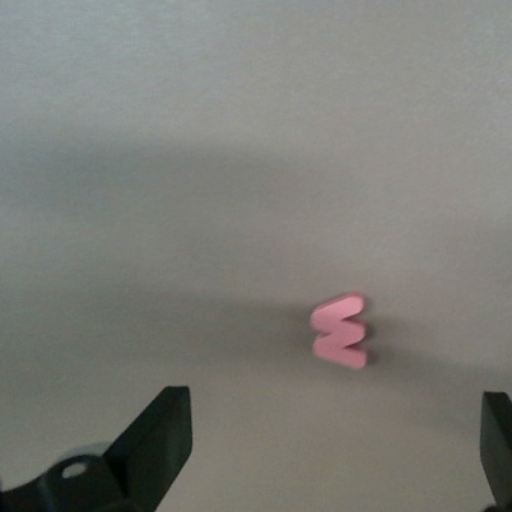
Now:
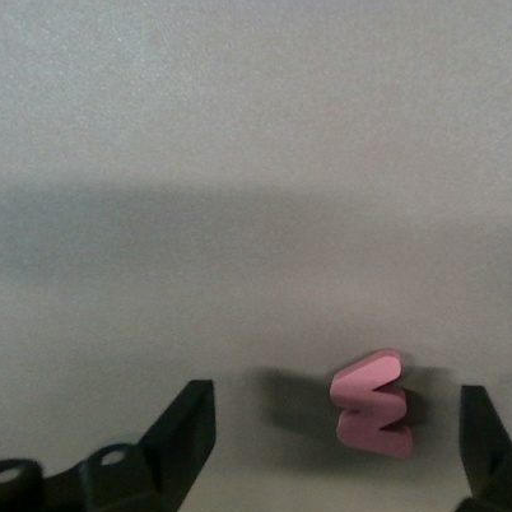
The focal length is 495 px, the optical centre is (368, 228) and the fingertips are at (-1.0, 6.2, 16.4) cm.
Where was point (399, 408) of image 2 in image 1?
[360, 333]
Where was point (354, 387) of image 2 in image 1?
[327, 316]
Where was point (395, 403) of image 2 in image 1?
[357, 330]
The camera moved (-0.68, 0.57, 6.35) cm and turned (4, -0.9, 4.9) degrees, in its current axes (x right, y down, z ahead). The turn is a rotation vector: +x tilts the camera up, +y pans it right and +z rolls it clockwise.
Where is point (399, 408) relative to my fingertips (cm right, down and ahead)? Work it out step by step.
Match in image 1: (360, 333)
Lens distortion: small
With the camera's turn undone = (360, 333) rotated by (-4, 0.9, -4.9) degrees = (378, 370)
Shift in y = 370 − 408 = -38 px
Pixels from centre = 370 − 228 = 142 px
Depth = (focal length × move down − pixels from centre × move ahead) / shift = (495 × 0.57 − 142 × 6.35) / (-38) = (282.15 − 901.7) / (-38) = -619.55 / (-38) = 16.3 cm
Right of the camera = (x − centre x) × depth / focal length = (399 − 368) × 16.3 / 495 = 1.0 cm
Down from the camera = (y − centre y) × depth / focal length = (408 − 228) × 16.3 / 495 = 5.9 cm
Offset = (right, down, depth) − fingertips = (1.0, 5.9, 16.3) − (-1.0, 6.2, 16.4) = (2.0, -0.3, -0.1) cm
Would the fingertips close on that exact spot? maybe
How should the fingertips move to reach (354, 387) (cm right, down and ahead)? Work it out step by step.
Match in image 1: (327, 316)
Lens distortion: small
With the camera's turn undone = (327, 316) rotated by (-4, 0.9, -4.9) degrees = (344, 355)
Shift in y = 355 − 387 = -32 px
Pixels from centre = 355 − 228 = 127 px
Depth = (focal length × move down − pixels from centre × move ahead) / shift = (495 × 0.57 − 127 × 6.35) / (-32) = (282.15 − 806.45) / (-32) = -524.3 / (-32) = 16.4 cm
Right of the camera = (x − centre x) × depth / focal length = (354 − 368) × 16.4 / 495 = -0.5 cm
Down from the camera = (y − centre y) × depth / focal length = (387 − 228) × 16.4 / 495 = 5.3 cm
Offset = (right, down, depth) − fingertips = (-0.5, 5.3, 16.4) − (-1.0, 6.2, 16.4) = (0.5, -0.9, 0.0) cm
Would the fingertips close on that exact spot? yes
